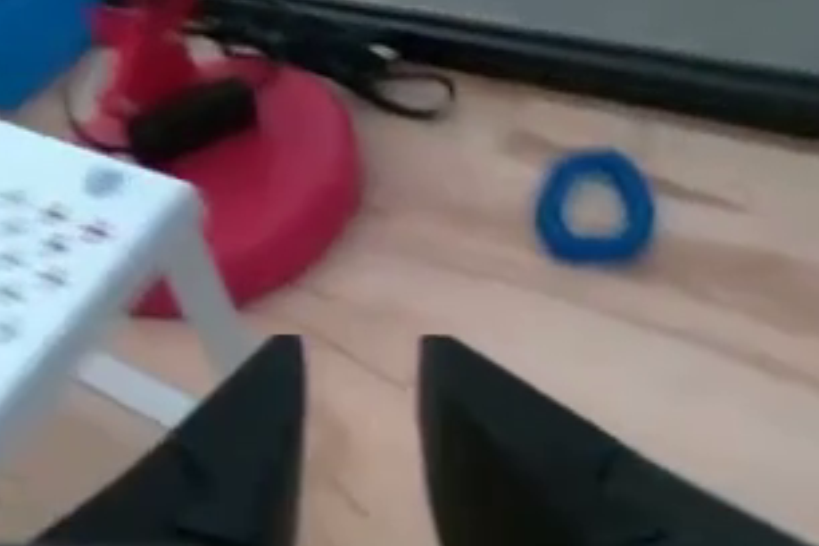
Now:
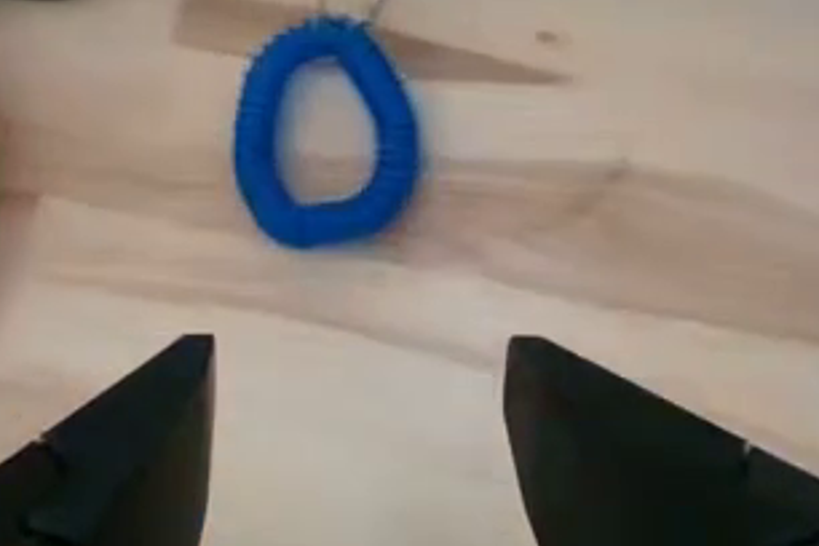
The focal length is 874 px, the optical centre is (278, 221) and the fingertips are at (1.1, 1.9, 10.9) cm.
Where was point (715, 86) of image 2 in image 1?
out of view
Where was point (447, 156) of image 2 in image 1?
[670, 230]
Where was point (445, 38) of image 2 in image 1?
[672, 178]
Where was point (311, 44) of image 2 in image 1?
[592, 160]
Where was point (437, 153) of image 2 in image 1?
[664, 228]
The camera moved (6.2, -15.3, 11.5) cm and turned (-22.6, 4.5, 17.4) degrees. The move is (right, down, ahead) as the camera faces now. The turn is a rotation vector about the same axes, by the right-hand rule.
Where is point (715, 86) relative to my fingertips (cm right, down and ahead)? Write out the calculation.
In image 1: out of view, so can't triangulate
Estimated depth ≈ 18.8 cm
Right of the camera = (x - centre x) · depth / focal length = (715 - 278) · 18.8 / 874 = 9.4 cm
Down from the camera = (y - centre y) · depth / focal length = (86 - 221) · 18.8 / 874 = -2.9 cm
Offset = (right, down, depth) - fingertips = (9.4, -2.9, 18.8) - (1.1, 1.9, 10.9) = (8.3, -4.8, 7.9) cm
Is that point where the fingertips would close? no
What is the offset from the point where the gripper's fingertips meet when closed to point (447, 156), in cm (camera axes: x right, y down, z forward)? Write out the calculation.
In image 1: (670, 230)
Lens distortion: small
With the camera's turn undone = (670, 230) rotated by (22.6, -4.5, -17.4) degrees = (555, -243)
Shift in y = -243 - 156 = -399 px
Pixels from centre = -243 - 221 = -464 px
Depth = (focal length · move down - pixels from centre · move ahead) / shift = (874 · (-15.3) - (-464) · 11.5) / (-399) = (-13372.2 - (-5336)) / (-399) = -8036.2 / (-399) = 20.1 cm
Right of the camera = (x - centre x) · depth / focal length = (447 - 278) · 20.1 / 874 = 3.9 cm
Down from the camera = (y - centre y) · depth / focal length = (156 - 221) · 20.1 / 874 = -1.5 cm
Offset = (right, down, depth) - fingertips = (3.9, -1.5, 20.1) - (1.1, 1.9, 10.9) = (2.8, -3.4, 9.2) cm
Is that point where the fingertips would close? no
